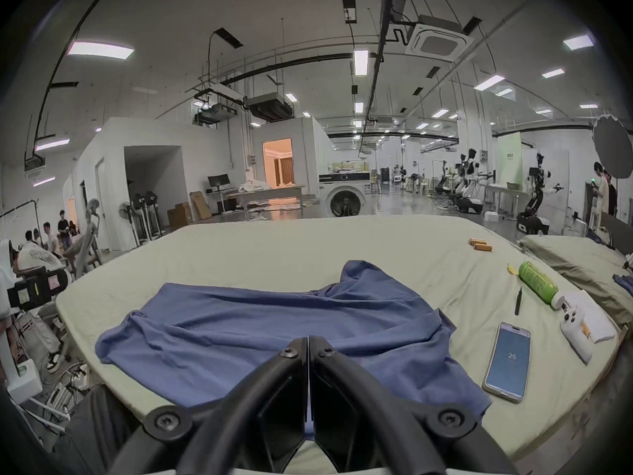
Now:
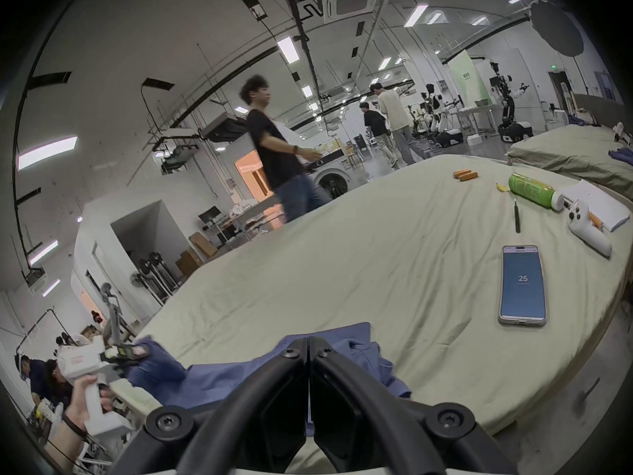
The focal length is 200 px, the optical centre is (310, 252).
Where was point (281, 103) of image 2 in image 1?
[330, 108]
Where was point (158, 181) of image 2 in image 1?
[185, 127]
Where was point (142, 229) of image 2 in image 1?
[150, 165]
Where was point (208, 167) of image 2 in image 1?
[237, 135]
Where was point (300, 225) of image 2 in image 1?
[305, 227]
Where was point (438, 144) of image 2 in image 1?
[456, 206]
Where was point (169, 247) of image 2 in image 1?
[168, 193]
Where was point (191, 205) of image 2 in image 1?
[206, 164]
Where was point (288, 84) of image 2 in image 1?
[345, 94]
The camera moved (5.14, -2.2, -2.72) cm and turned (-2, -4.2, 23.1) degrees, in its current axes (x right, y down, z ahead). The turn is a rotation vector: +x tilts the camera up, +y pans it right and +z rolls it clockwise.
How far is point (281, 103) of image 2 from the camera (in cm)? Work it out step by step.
Same point in image 1: (330, 108)
Lens distortion: too large to triangulate
Estimated depth ≈ 726.2 cm
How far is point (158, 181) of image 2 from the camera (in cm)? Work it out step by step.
Same point in image 1: (185, 127)
Lens distortion: too large to triangulate
Estimated depth ≈ 473.4 cm
